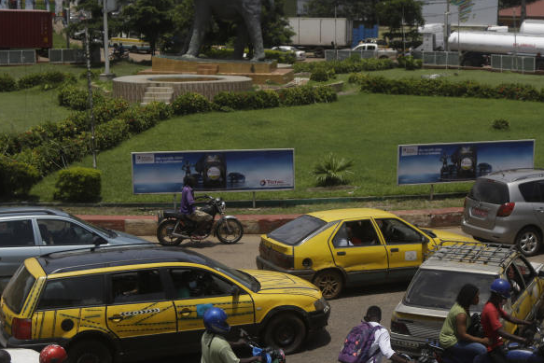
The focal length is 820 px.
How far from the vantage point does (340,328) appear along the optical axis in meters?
11.5

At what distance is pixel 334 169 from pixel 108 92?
56.3ft

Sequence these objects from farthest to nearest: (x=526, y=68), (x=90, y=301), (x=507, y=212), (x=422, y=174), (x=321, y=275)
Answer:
(x=526, y=68) → (x=422, y=174) → (x=507, y=212) → (x=321, y=275) → (x=90, y=301)

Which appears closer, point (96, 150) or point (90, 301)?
point (90, 301)

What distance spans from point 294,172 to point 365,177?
240 cm

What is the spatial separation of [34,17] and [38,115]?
3073cm

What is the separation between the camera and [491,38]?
58.2m

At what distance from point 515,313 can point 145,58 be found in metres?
60.5

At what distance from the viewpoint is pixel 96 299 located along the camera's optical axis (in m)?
9.50

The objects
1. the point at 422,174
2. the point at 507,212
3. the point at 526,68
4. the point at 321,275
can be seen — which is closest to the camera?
the point at 321,275

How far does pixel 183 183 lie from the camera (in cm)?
1818

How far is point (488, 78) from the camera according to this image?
4615 cm

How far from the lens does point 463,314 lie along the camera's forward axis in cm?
825

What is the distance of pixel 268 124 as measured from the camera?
28915mm

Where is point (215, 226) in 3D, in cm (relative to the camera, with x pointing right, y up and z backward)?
(-117, -92, -1687)

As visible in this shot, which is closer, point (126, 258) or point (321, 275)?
point (126, 258)

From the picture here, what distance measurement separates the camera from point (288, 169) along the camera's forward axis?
734 inches

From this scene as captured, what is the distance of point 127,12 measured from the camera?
5546cm

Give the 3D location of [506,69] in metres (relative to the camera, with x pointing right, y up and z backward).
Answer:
(15.36, 7.35, -52.80)

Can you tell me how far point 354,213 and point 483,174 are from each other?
24.2ft

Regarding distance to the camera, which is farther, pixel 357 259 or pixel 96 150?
pixel 96 150

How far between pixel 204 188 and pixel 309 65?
30.1 meters

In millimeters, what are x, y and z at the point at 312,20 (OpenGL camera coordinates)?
(3865, 15526, -78326)
